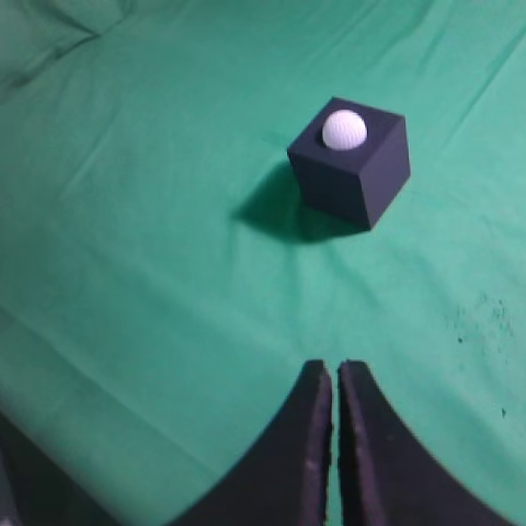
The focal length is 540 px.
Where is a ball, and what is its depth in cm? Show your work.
Position in the image: (343, 130)
Edge pixels: (322, 130), (366, 130)
Apparent size = 366 − 322 = 44 px
Actual size ≈ 3.8 cm
Depth = focal length × actual size / apparent size = 540 × 3.8 / 44 = 46.6 cm
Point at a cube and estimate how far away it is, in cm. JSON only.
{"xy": [354, 169], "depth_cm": 44.8}
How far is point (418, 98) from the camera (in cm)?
60.9
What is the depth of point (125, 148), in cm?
66.7
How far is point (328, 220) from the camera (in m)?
0.53
